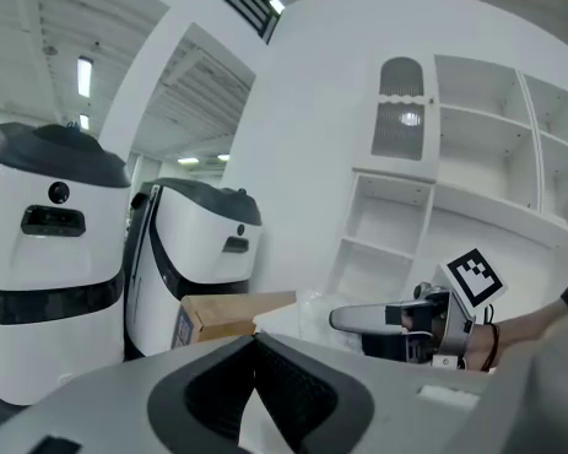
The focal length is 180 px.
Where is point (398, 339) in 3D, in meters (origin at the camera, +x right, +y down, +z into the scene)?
(0.121, 0.112, 0.161)

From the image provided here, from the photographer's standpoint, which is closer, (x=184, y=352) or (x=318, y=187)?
(x=184, y=352)

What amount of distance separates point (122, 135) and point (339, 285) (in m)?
1.517

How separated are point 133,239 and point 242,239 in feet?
1.873

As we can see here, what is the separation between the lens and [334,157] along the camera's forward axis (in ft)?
3.331

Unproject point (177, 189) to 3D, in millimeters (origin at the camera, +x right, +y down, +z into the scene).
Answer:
(-428, -159, 669)

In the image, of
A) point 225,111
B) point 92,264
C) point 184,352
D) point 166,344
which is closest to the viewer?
point 184,352

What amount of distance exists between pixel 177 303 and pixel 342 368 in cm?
72.5

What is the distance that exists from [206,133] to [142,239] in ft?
12.005

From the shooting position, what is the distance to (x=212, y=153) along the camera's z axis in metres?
4.374

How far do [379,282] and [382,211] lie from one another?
0.325 m

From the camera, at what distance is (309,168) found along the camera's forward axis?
3.575 ft

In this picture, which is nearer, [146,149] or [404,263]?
[404,263]

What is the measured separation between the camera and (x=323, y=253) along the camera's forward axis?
0.959 metres

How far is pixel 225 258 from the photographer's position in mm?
757

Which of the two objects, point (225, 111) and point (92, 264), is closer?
point (92, 264)

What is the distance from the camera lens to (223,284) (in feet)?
2.542

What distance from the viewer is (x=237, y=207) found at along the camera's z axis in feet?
2.542

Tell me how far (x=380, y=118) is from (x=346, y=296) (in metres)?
0.764

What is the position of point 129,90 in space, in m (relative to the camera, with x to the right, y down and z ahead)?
(-0.923, -0.893, 0.774)

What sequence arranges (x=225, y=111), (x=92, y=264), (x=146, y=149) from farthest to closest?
(x=146, y=149)
(x=225, y=111)
(x=92, y=264)

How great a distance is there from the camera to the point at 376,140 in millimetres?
656

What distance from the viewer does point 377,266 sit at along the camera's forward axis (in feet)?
2.632
